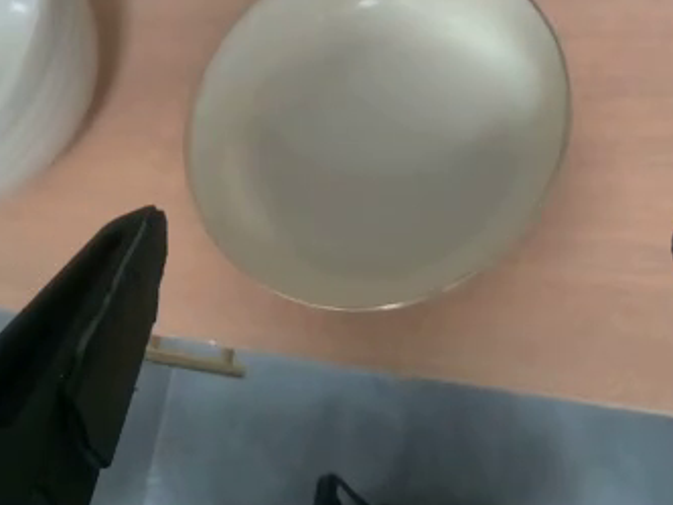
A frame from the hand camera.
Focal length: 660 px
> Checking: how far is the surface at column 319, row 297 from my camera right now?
About 24.3 cm.
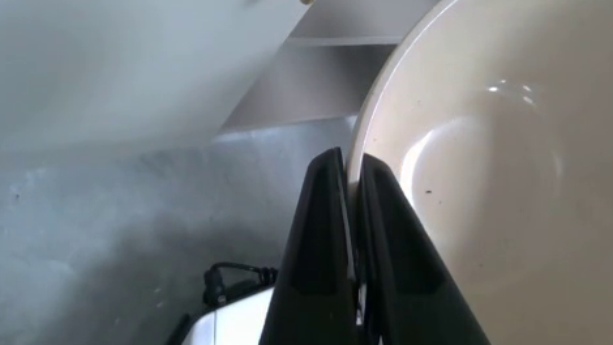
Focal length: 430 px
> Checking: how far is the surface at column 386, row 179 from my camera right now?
About 10.6 cm.
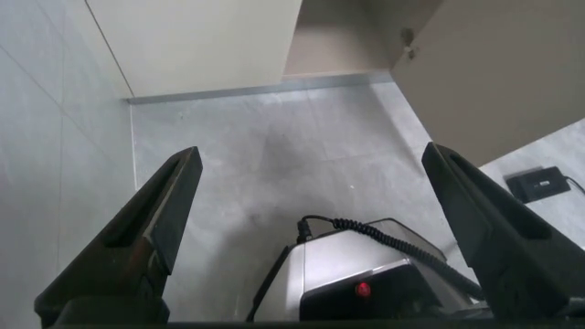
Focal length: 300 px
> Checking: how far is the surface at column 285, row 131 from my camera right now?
About 93.8 cm.
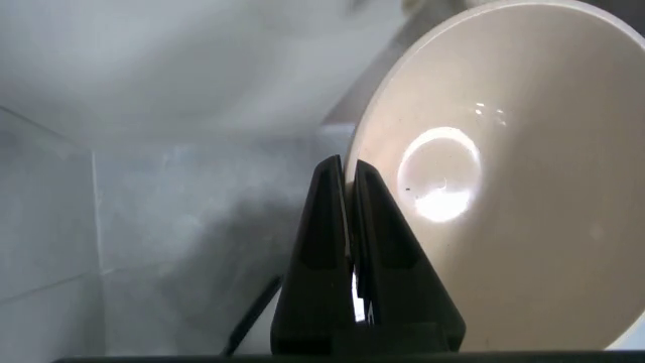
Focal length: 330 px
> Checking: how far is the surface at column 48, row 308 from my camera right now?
About 45.2 cm.
